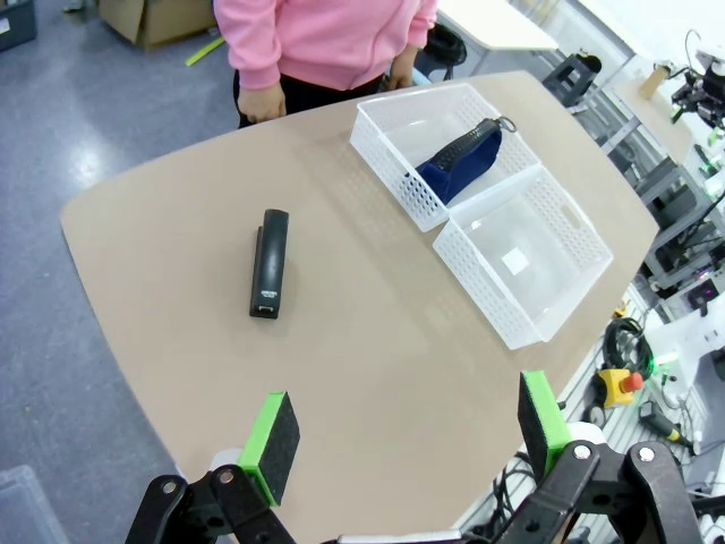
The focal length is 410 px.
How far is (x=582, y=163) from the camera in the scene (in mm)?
898

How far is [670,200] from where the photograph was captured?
229.2 cm

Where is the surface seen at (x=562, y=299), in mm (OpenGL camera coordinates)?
(319, -35, -608)

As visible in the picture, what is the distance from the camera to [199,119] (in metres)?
1.69

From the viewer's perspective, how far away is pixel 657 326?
90.8cm

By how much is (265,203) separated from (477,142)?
0.33 m

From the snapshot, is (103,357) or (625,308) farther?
(103,357)

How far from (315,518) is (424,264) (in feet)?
1.18

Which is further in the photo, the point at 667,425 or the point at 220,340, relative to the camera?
the point at 667,425

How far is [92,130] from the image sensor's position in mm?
1470

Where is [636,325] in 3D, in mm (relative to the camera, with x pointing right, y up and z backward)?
(670, -117, -853)

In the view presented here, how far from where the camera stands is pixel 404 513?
40.8cm

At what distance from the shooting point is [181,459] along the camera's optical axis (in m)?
0.36

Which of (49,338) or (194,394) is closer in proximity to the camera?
(194,394)

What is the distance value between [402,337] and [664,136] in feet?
6.08

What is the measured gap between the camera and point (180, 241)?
1.506 feet

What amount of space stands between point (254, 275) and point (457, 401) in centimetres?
29.1
